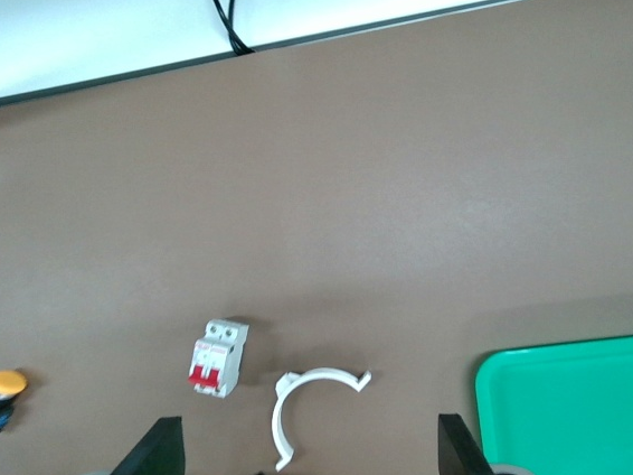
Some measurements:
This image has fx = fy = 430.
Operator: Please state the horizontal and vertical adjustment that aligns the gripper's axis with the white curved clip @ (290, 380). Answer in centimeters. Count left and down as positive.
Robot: 4.2, 11.0
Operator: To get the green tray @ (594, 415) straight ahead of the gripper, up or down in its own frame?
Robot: down
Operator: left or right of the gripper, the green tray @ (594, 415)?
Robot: right
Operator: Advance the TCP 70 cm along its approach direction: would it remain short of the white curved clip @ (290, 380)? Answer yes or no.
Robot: No
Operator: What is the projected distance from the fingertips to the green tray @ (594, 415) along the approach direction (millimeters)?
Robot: 296
